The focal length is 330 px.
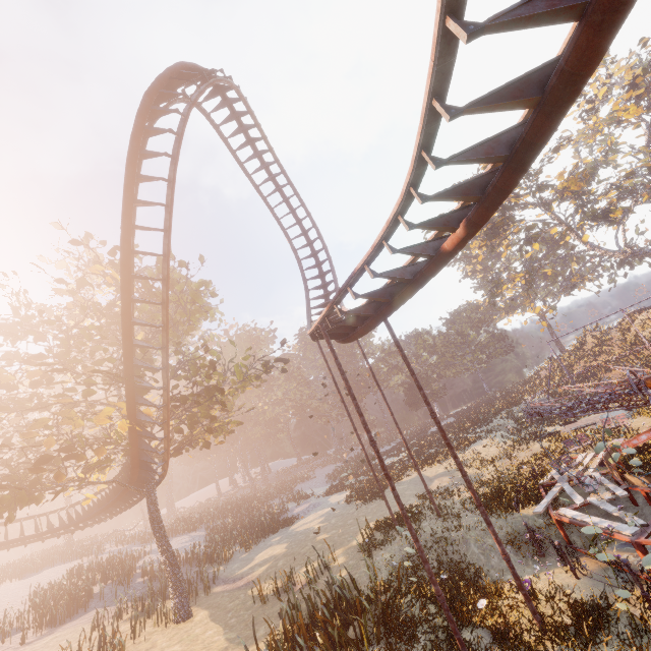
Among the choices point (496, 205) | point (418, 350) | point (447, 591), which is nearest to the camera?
point (496, 205)

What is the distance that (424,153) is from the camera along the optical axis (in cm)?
473

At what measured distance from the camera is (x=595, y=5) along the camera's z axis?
284 cm

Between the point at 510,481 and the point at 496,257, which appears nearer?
the point at 510,481

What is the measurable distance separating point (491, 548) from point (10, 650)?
22993mm

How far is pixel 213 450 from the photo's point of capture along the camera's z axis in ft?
183

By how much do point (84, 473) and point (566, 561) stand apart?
60.3 feet

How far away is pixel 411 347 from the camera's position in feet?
251

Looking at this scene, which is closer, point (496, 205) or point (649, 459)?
point (496, 205)

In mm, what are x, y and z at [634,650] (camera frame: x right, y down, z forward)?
(6213, 6541, 6551)

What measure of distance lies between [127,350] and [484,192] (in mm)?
13068

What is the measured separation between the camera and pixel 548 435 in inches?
921

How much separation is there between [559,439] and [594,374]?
2458 cm

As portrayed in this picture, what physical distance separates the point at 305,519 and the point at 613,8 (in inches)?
1226

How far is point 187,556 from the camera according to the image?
24859 millimetres

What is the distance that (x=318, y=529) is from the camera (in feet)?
67.9

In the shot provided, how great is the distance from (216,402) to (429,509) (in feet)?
42.5

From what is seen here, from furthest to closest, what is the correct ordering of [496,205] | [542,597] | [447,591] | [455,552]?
[455,552], [447,591], [542,597], [496,205]

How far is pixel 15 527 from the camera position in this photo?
54.2 meters

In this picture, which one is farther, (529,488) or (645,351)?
(645,351)

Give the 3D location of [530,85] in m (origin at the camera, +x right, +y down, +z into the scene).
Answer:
(2.39, -2.80, 3.80)

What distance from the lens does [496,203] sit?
17.5 ft

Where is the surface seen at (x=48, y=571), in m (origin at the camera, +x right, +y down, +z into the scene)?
(-27.65, 24.50, 32.47)
